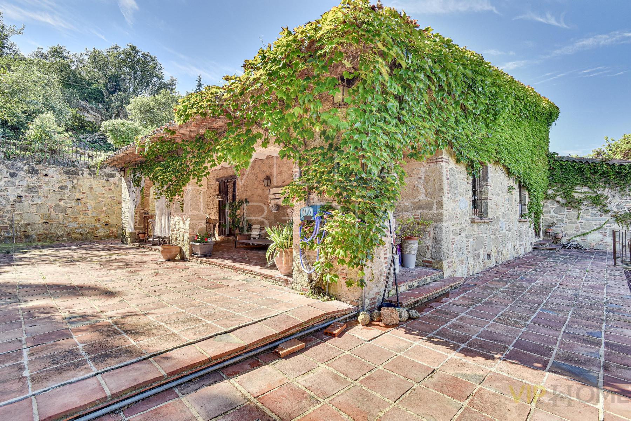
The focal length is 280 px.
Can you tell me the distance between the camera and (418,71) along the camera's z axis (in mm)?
3875

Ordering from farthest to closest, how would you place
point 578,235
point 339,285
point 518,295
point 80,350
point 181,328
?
1. point 578,235
2. point 518,295
3. point 339,285
4. point 181,328
5. point 80,350

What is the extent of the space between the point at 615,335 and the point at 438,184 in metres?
2.86

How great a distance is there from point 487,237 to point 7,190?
14910mm

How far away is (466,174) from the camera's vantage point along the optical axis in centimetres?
568

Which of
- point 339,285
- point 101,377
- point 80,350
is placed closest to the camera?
point 101,377

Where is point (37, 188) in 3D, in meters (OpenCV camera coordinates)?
(-9.97, -0.78, 9.92)

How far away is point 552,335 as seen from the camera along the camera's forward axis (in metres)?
2.83

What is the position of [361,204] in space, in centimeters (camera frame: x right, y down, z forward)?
(54, -7, 323)

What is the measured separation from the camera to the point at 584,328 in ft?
9.91

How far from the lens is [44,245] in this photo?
9148 millimetres

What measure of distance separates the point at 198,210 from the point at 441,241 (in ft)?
17.8

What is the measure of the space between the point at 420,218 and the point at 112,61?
112 feet

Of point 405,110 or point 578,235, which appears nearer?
point 405,110

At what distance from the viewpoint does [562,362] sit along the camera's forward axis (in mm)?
2295

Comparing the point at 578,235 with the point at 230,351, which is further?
the point at 578,235

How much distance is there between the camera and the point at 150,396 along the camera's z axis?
179 cm

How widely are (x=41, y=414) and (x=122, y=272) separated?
411 centimetres

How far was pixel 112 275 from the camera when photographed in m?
4.87

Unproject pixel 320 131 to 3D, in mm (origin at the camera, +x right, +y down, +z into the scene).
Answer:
(62, -1032, 3607)

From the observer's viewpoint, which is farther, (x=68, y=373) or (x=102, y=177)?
(x=102, y=177)

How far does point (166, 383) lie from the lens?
1901 mm

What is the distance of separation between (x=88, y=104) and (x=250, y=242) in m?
25.7
